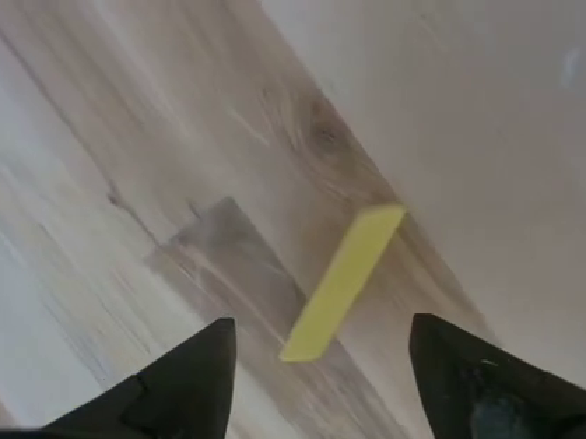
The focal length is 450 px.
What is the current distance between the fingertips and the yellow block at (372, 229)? 1.8 inches
